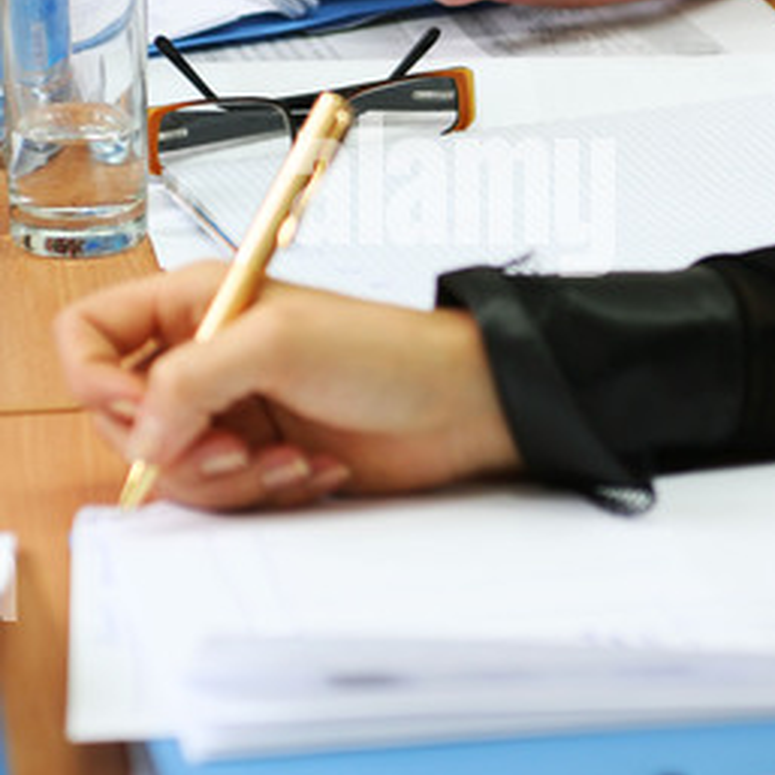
(1) How long does the folded eyeglasses measure from end to end? Report lengths in cm.
Solution: around 13.5 cm
(2) How far does the folded eyeglasses lie from the point of view of this shot? Report lengths in cm.
Solution: around 115.1 cm
